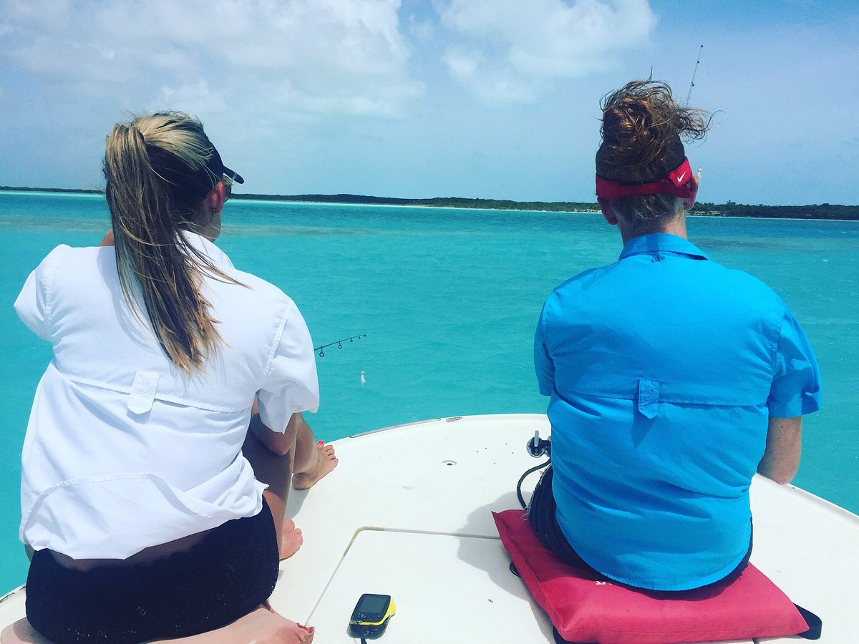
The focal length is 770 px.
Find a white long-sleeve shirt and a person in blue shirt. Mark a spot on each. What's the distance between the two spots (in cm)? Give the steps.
White long-sleeve shirt: pixel (146, 408), depth: about 122.8 cm
Person in blue shirt: pixel (662, 376), depth: about 131.6 cm
Difference across the image: about 85.6 cm
Depth difference = 131.6 - 122.8 = 8.8 cm
Straight-line distance = sqrt(difference across the image^2 + depth difference^2) = sqrt(85.6^2 + 8.8^2) = 86.1 cm
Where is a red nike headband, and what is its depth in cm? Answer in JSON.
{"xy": [648, 187], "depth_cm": 137.6}
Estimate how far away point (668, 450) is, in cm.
133.6
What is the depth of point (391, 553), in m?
1.765
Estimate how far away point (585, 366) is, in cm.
139.2
